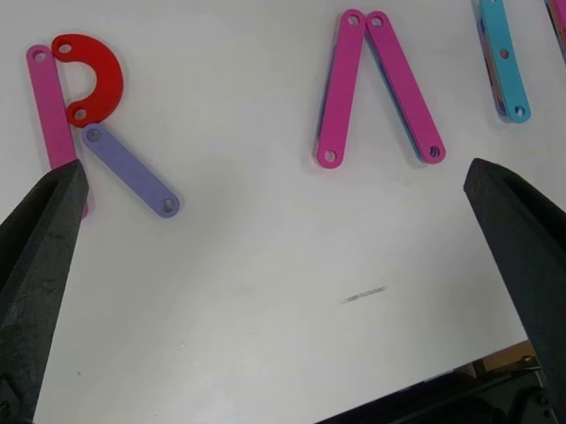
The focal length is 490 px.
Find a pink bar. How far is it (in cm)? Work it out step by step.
Location: (402, 81)
Opposite edges: (371, 12), (436, 162)
Apparent size = sqrt((436 - 371)**2 + (162 - 12)**2) = 163 px
Physical size ~ 13.3 cm
Depth = focal length * physical size / apparent size = 490 * 13.3 / 163 = 40.0 cm
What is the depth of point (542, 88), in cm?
41.9
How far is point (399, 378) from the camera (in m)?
0.359
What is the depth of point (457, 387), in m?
0.473
